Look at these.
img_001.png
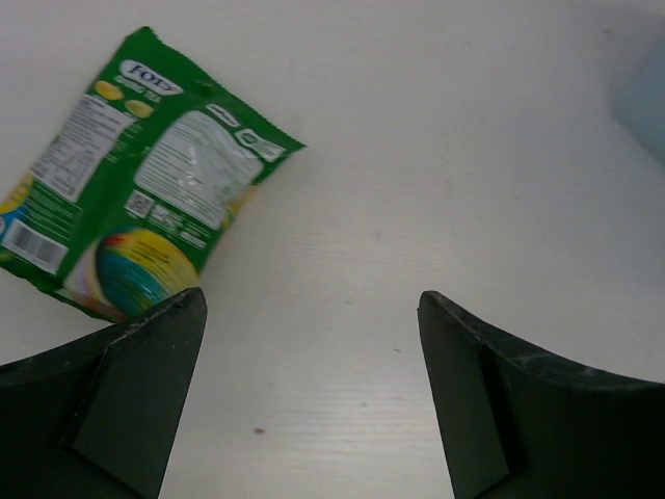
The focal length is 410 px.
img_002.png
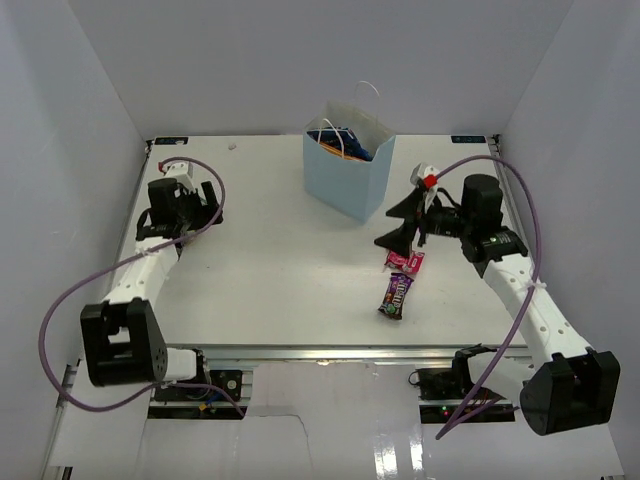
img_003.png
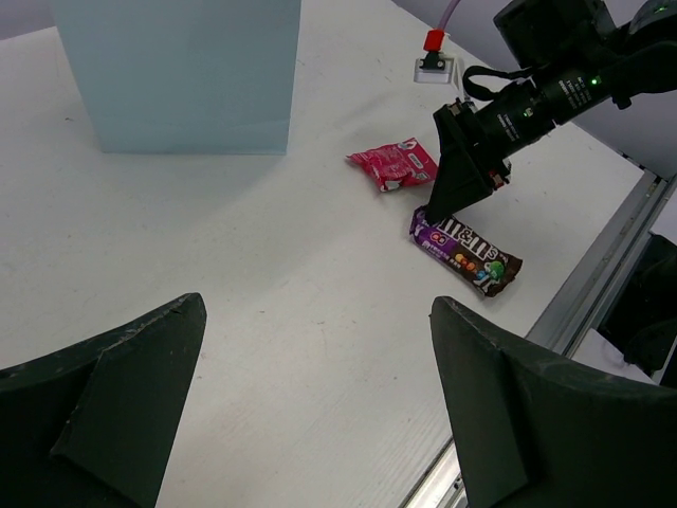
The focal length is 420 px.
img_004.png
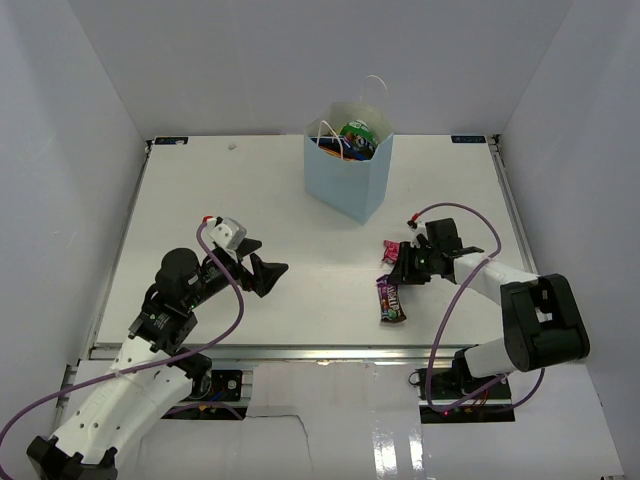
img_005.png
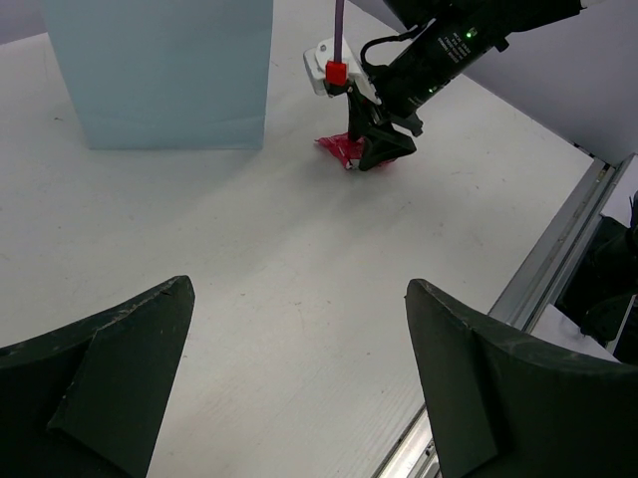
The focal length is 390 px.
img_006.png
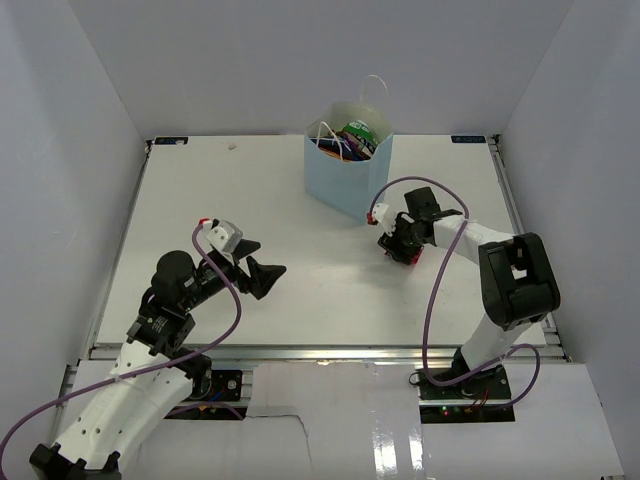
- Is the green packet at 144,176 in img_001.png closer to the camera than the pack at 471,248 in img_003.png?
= Yes
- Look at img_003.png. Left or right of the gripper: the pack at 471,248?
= right
